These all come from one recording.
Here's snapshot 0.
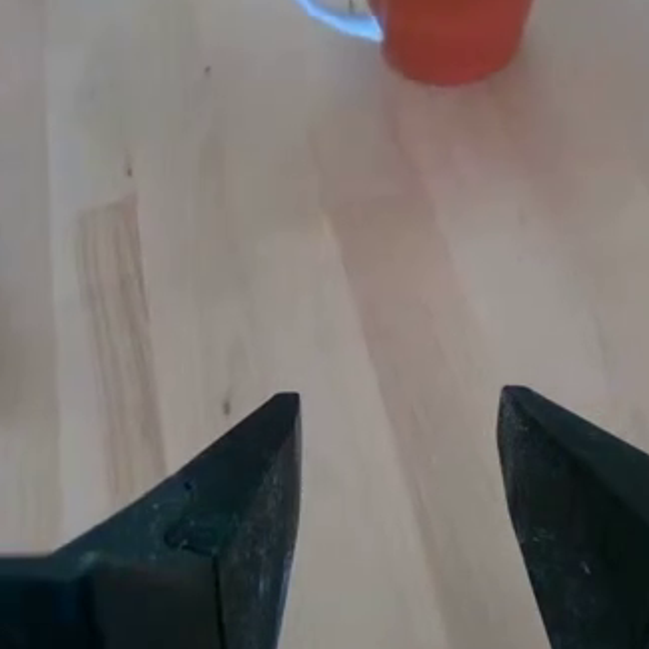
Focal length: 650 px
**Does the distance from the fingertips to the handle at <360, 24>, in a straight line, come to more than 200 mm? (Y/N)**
Y.

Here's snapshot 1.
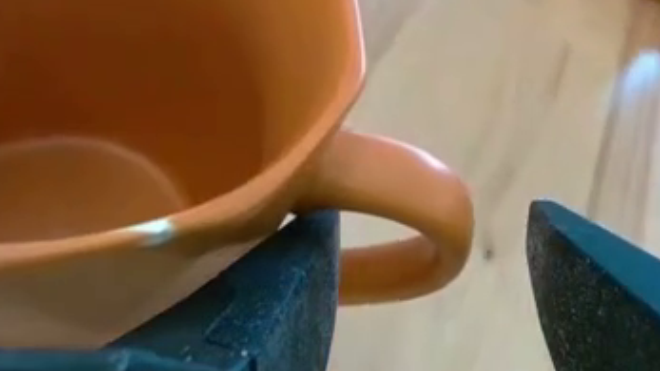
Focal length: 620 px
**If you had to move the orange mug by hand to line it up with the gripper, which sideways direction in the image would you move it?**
Right.

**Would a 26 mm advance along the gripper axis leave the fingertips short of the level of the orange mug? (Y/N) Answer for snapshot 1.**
Y.

